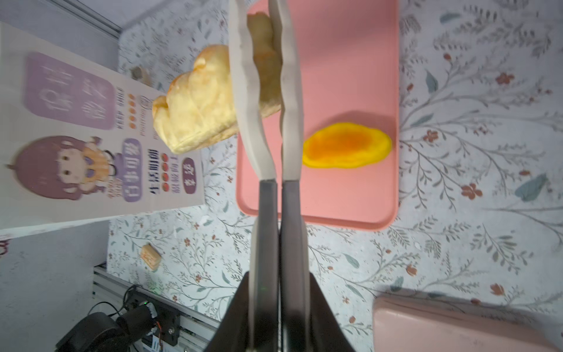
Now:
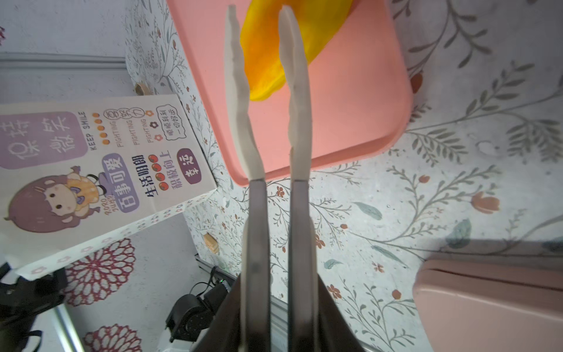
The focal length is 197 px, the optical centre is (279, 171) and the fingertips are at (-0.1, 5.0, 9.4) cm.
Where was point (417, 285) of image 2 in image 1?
[377, 308]
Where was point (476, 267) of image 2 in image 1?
[402, 302]
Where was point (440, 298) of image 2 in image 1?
[388, 316]
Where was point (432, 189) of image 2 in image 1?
[390, 257]
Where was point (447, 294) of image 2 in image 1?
[392, 314]
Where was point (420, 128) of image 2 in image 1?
[393, 225]
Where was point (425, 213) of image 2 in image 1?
[384, 270]
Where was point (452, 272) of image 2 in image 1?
[393, 303]
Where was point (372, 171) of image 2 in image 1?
[362, 238]
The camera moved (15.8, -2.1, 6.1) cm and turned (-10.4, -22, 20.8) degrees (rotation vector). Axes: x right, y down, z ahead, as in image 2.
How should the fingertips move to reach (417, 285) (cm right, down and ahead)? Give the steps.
Match in image 1: (377, 308)
Lens distortion: small
Corrected for the turn = (377, 308) rotated by (10.4, 22, -20.8) degrees = (535, 232)
Disparity in x = 535 - 417 = 118 px
Pixels from centre = 535 - 279 = 256 px
Depth = (focal length · move right - pixels from centre · move ahead) / disparity = (197 · 15.8 - 256 · 6.1) / 118 = (3112.6 - 1561.6) / 118 = 1551 / 118 = 13.1 cm
Right of the camera ≈ 9.2 cm
Down from the camera ≈ 7.1 cm
Offset = (right, down, depth) - fingertips = (9.2, 7.1, 13.1) - (-0.1, 5.0, 9.4) = (9.3, 2.1, 3.7) cm
If I closed now, would that point be between the fingertips? no
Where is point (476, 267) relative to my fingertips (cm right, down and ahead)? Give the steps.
Match in image 1: (402, 302)
Lens distortion: small
Corrected for the turn = (402, 302) rotated by (10.4, 22, -20.8) degrees = (580, 219)
Disparity in x = 580 - 476 = 104 px
Pixels from centre = 580 - 279 = 301 px
Depth = (focal length · move right - pixels from centre · move ahead) / disparity = (197 · 15.8 - 301 · 6.1) / 104 = (3112.6 - 1836.1) / 104 = 1276.5 / 104 = 12.3 cm
Right of the camera ≈ 12.4 cm
Down from the camera ≈ 5.6 cm
Offset = (right, down, depth) - fingertips = (12.4, 5.6, 12.3) - (-0.1, 5.0, 9.4) = (12.5, 0.6, 2.9) cm
If I closed now, would that point be between the fingertips? no
